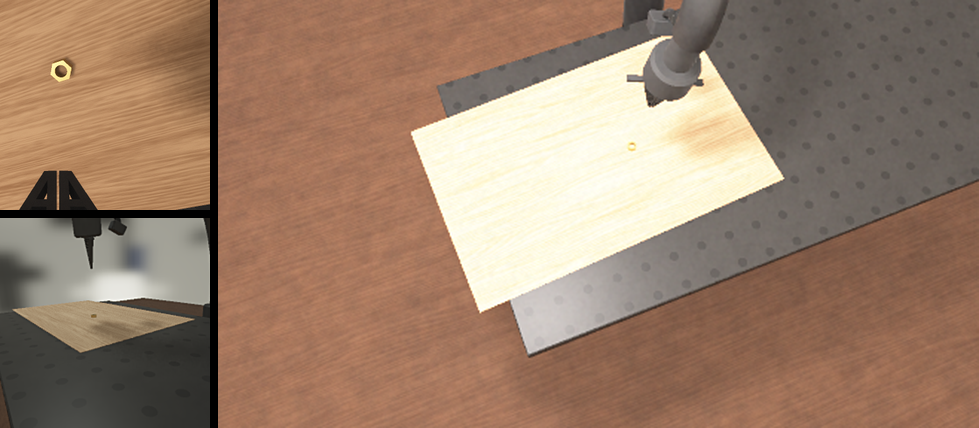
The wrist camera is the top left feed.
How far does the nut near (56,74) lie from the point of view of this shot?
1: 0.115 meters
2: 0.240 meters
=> 2: 0.240 meters
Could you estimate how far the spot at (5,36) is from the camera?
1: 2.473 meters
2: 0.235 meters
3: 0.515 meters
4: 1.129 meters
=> 2: 0.235 meters
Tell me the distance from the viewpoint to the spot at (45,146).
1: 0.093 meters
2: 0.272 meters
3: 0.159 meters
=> 2: 0.272 meters
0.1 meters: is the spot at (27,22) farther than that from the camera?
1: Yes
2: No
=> 1: Yes
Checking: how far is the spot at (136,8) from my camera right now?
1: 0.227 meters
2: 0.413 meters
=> 1: 0.227 meters
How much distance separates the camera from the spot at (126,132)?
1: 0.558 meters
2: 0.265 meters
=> 2: 0.265 meters
